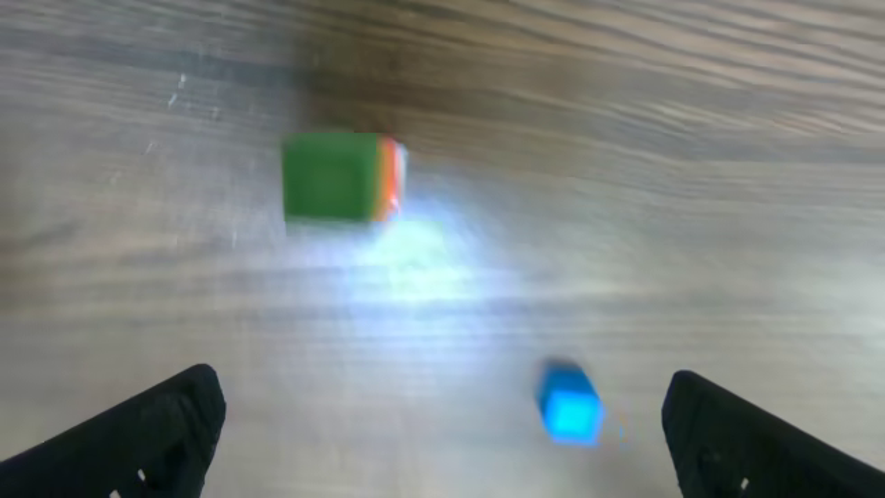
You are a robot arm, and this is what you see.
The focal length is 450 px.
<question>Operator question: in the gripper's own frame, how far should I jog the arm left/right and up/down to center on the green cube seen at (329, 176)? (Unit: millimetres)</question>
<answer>34 mm to the left, 30 mm up</answer>
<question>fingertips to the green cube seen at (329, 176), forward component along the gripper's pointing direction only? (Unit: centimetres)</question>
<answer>about 5.6 cm</answer>
